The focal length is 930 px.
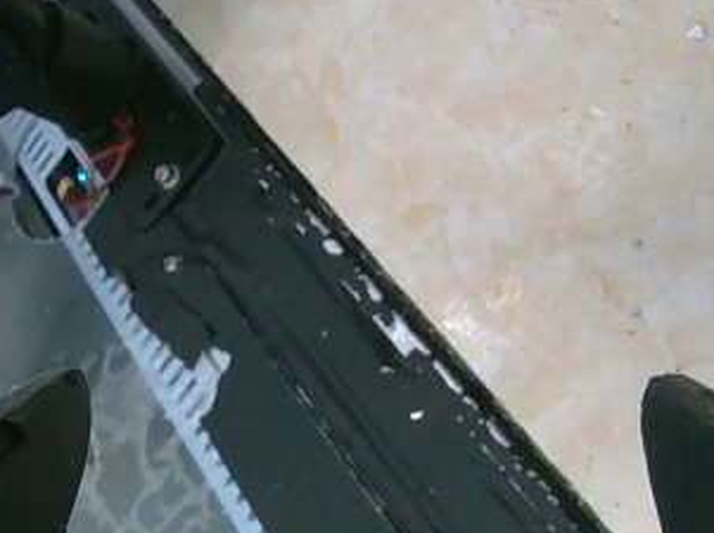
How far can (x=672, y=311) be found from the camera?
0.353m

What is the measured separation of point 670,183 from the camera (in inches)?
14.36

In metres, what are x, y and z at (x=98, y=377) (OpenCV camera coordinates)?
(-0.142, 0.061, 0.517)

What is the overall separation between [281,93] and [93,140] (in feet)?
0.407

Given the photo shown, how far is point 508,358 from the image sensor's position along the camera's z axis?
0.387 meters

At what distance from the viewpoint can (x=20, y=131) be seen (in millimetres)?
613

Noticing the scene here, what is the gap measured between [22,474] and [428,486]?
0.287 m

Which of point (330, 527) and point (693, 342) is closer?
point (693, 342)

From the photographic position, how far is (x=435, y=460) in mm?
393

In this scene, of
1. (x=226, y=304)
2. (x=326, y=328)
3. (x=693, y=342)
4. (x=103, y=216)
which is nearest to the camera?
(x=693, y=342)

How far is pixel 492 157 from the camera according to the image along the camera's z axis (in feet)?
1.358

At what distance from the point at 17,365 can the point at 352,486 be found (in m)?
0.251

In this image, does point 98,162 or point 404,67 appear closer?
point 404,67

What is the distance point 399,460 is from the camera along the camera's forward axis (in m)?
0.402

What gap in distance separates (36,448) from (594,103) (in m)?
0.314

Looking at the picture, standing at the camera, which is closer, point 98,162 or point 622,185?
point 622,185

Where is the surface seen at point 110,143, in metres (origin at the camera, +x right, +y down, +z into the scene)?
(-0.142, -0.071, 0.543)

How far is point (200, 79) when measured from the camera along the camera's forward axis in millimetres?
534

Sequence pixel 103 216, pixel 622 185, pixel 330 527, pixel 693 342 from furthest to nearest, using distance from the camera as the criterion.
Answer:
pixel 103 216 → pixel 330 527 → pixel 622 185 → pixel 693 342

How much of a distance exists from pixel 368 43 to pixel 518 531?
24.8 cm

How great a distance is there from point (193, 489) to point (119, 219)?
16.6cm

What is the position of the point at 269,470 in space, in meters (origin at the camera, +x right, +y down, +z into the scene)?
(-0.041, 0.096, 0.438)

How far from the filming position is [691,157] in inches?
14.25
